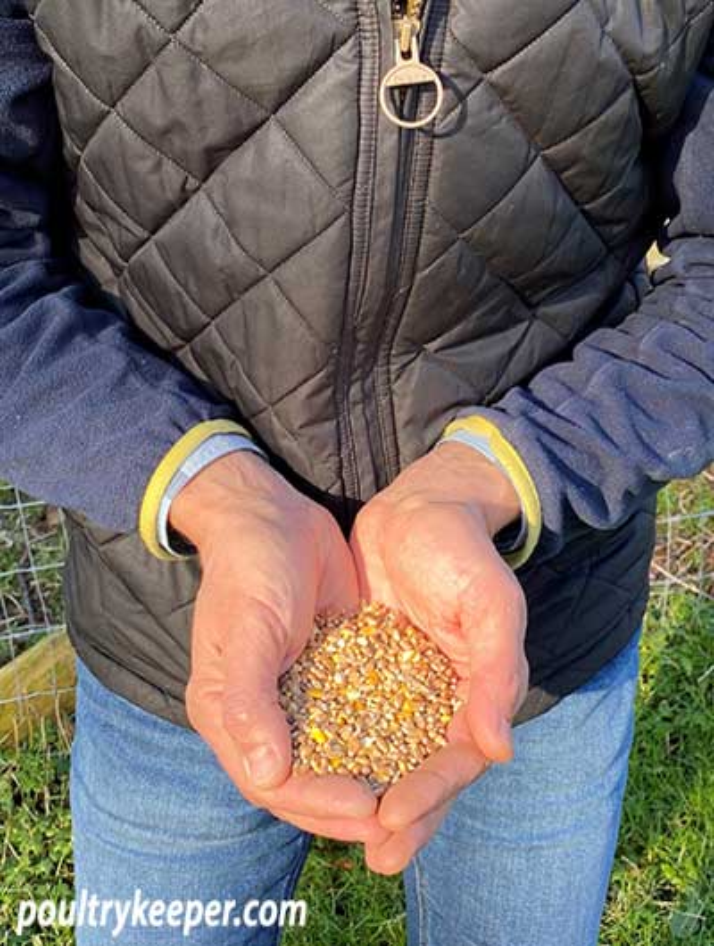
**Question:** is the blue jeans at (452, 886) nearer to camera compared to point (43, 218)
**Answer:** no

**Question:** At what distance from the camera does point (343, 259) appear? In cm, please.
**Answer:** 92.1 cm

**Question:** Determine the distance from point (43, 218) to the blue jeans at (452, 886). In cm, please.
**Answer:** 48.0 cm

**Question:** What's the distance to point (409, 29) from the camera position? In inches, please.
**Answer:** 34.1 in

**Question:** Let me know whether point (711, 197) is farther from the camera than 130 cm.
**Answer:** no

